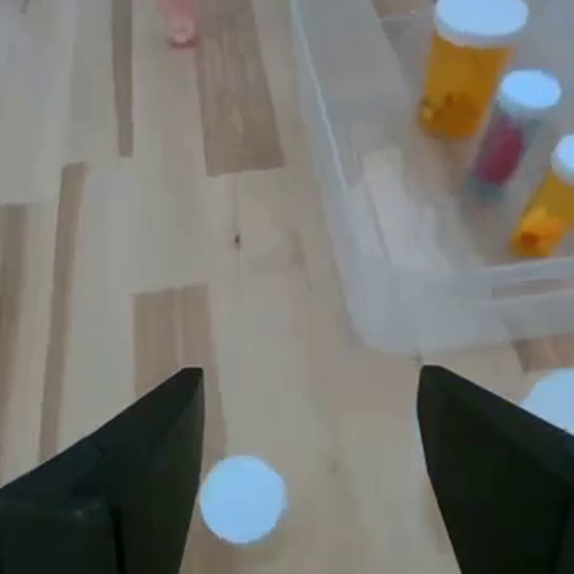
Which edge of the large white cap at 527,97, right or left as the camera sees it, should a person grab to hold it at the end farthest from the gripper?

Right.

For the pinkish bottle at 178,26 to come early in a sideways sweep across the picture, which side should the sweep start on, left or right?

Left.

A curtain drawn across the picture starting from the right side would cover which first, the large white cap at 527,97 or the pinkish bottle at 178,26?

The large white cap.

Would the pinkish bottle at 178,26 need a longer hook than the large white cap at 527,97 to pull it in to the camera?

Yes.

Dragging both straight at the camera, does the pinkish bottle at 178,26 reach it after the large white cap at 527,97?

Yes.

